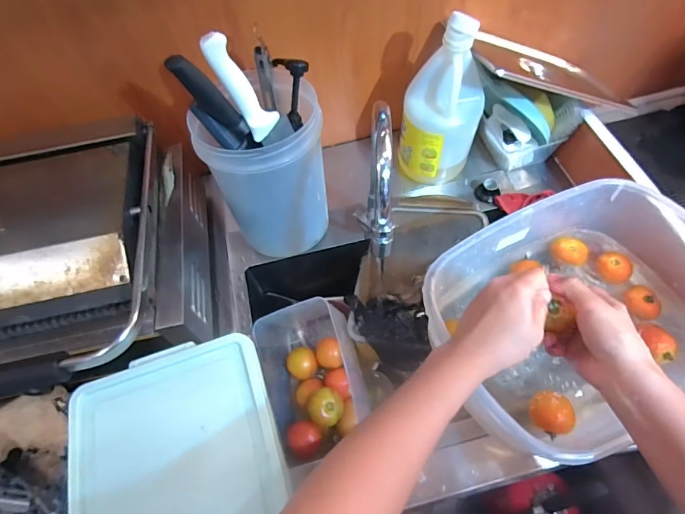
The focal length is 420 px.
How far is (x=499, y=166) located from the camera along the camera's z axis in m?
0.73

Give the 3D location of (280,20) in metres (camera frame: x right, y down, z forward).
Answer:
(-0.085, -0.326, 0.574)

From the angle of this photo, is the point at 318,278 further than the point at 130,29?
Yes

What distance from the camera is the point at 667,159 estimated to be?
767 mm

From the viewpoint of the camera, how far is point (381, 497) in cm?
29.4

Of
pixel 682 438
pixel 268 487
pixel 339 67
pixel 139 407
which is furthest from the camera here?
pixel 339 67

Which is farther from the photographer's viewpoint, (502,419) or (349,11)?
(349,11)

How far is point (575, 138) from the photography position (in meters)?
0.67

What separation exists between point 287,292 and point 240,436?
14.07 inches

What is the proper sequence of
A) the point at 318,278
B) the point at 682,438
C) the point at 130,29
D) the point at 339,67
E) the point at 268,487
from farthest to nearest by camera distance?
the point at 318,278 > the point at 339,67 > the point at 130,29 > the point at 268,487 > the point at 682,438

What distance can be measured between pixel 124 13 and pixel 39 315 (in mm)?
388

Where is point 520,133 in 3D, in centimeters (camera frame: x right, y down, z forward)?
(29.3, -20.2, 68.1)

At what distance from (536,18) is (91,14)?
65.5 cm

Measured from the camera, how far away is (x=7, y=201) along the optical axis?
0.52m

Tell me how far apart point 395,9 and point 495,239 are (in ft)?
1.19

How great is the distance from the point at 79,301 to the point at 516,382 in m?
0.53

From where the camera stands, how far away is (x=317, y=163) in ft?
1.89

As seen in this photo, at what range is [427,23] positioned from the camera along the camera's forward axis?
630 millimetres

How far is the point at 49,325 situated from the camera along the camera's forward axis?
0.49 meters

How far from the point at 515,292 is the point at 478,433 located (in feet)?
0.75

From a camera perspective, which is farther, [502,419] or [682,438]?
[502,419]

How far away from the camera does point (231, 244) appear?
70.3 centimetres

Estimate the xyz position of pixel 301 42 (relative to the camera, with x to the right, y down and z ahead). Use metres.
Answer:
(-0.059, -0.312, 0.607)
